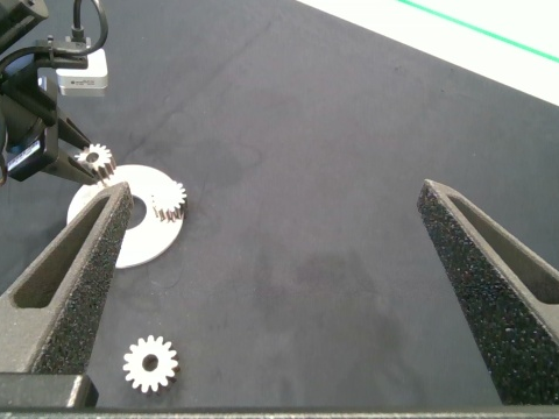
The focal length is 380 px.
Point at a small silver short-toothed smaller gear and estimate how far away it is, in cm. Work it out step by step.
Pixel: (150, 366)
Endpoints: (147, 337), (153, 391)
Span in pixels = √((153 - 147)² + (391 - 337)²) = 54 px
Actual span ≈ 5.0 cm
Distance from the camera = focal length · actual span / span in pixels = 380 · 5.0 / 54 = 35.2 cm
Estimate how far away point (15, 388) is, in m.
0.06
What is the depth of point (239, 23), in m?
0.66
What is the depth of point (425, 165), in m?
0.52
